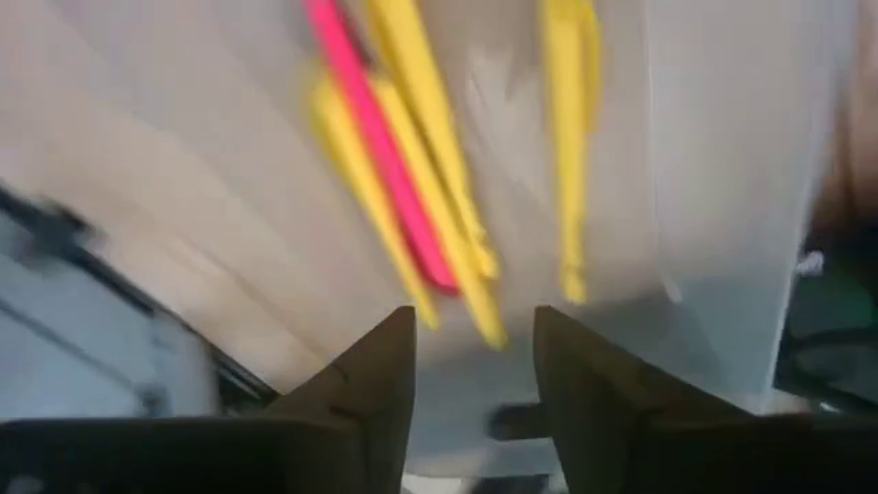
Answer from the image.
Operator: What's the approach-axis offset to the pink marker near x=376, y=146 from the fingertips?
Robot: Approx. 0.077 metres.
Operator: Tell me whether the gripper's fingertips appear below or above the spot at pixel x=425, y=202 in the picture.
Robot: In the picture, the gripper's fingertips are below the spot at pixel x=425, y=202.
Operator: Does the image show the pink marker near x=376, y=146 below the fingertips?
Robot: No.
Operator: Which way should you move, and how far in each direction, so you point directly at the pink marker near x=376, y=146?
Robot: I'd say 0.033 metres left and 0.033 metres up.
